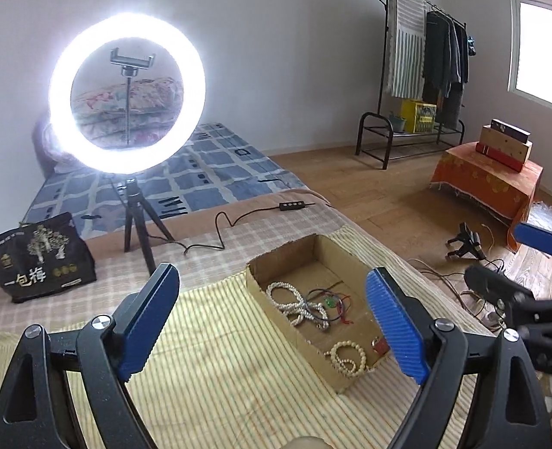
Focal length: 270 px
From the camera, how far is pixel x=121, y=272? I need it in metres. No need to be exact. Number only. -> 0.5
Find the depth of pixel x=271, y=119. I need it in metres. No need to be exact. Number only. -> 1.8
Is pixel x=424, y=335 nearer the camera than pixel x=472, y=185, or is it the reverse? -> pixel x=424, y=335
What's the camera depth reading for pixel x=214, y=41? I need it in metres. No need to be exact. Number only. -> 1.3
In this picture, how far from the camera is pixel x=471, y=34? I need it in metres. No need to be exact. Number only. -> 1.8
